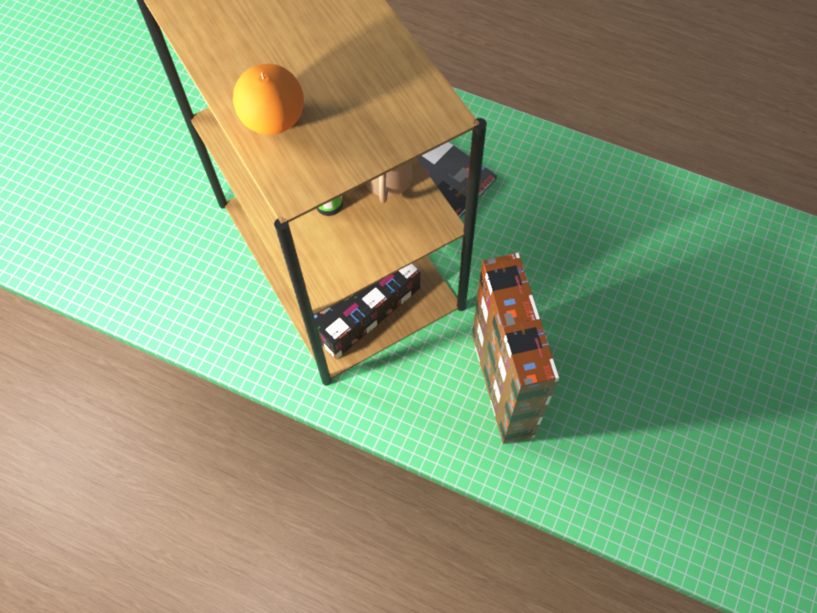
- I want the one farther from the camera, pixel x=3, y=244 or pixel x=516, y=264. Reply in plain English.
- Pixel x=3, y=244 is more distant.
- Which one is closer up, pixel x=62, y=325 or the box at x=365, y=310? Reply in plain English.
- The closer one is the box at x=365, y=310.
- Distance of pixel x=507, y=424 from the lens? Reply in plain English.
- 4.5 ft or so.
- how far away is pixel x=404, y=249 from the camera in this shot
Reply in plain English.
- About 4.3 ft from the camera.
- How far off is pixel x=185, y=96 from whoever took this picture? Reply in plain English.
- It's 4.5 ft away.
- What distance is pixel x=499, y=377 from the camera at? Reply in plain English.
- Close to 4.4 ft.
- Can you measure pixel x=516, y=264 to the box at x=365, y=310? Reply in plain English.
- Just about 1.0 ft.
